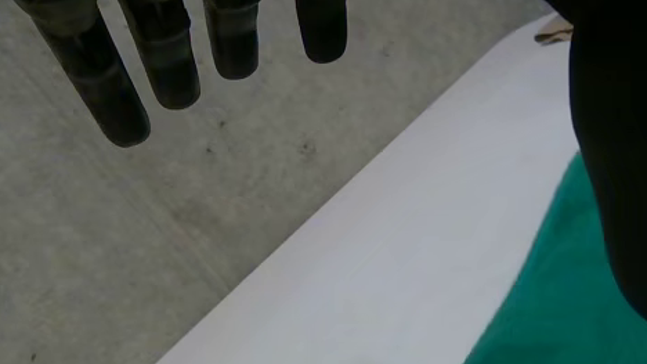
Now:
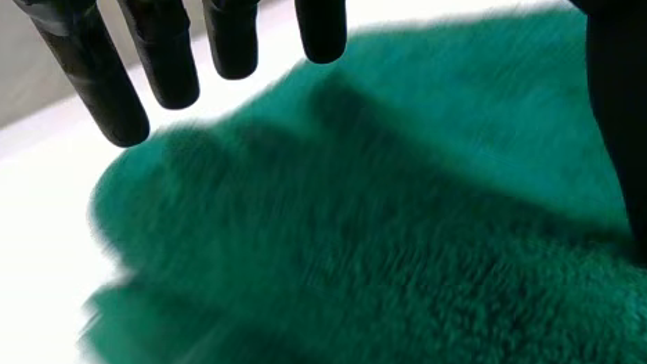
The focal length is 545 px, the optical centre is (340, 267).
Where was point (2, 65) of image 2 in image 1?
[118, 335]
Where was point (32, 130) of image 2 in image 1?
out of view
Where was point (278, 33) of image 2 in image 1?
[353, 239]
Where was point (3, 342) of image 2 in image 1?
out of view
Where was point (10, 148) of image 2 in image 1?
out of view
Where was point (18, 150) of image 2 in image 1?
out of view
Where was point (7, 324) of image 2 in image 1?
out of view
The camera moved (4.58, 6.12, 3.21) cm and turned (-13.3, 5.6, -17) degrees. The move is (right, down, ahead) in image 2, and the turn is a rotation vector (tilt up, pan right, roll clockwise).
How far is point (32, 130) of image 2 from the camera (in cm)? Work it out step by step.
Match in image 1: out of view, so can't triangulate
Depth by eye ≈ 53.0 cm
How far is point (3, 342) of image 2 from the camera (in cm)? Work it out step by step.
Match in image 1: out of view, so can't triangulate
Depth by eye ≈ 30.3 cm
